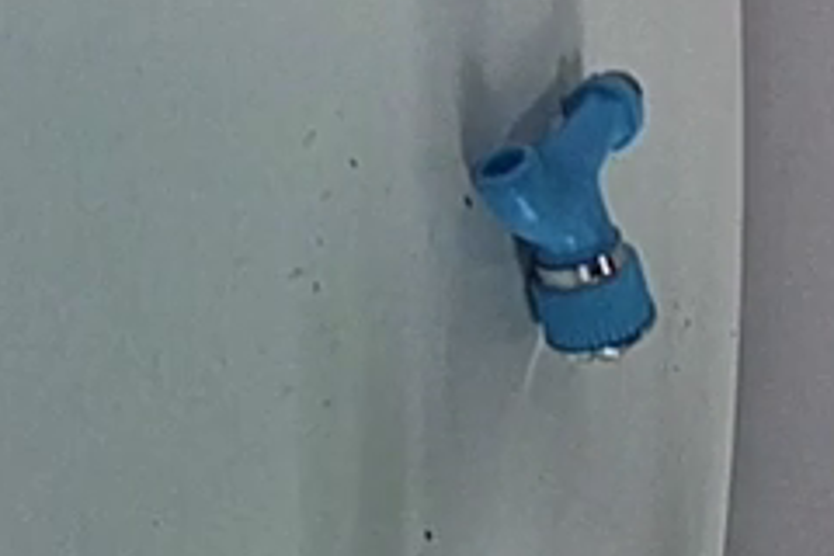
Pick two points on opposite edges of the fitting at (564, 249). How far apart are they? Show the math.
Physical size ≈ 7.6 cm
Edge pixels: (557, 119), (570, 355)
Size in the image = √((570 − 557)² + (355 − 119)²) = 236 px
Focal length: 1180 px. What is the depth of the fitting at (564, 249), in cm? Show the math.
Depth = focal length × physical size ÷ size in the image = 1180 × 7.6 ÷ 236 = 38.0 cm
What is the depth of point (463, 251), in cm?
34.1
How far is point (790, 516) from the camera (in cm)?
68.8
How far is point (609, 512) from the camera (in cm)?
47.4
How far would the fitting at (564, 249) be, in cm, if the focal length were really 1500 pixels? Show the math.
Depth = focal length × physical size ÷ size in the image = 1500 × 7.6 ÷ 236 = 48.3 cm
